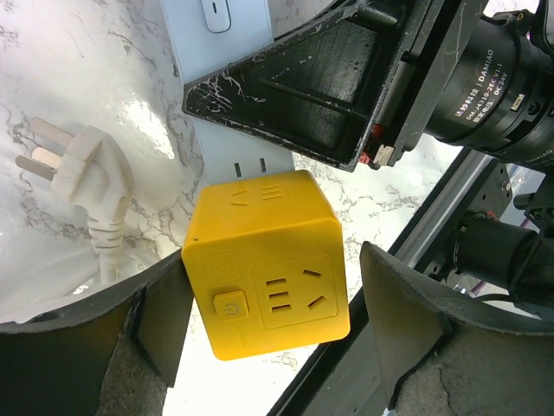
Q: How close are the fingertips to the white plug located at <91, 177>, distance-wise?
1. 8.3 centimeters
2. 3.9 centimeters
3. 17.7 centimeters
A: 1
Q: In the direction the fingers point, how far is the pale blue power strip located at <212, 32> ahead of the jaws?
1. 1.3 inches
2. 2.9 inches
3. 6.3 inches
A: 2
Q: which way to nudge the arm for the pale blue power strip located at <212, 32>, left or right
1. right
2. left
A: 2
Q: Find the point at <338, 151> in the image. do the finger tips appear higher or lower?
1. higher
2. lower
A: 2
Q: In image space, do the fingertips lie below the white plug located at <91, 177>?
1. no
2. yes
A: 2
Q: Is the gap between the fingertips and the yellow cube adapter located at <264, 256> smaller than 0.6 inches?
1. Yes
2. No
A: 2
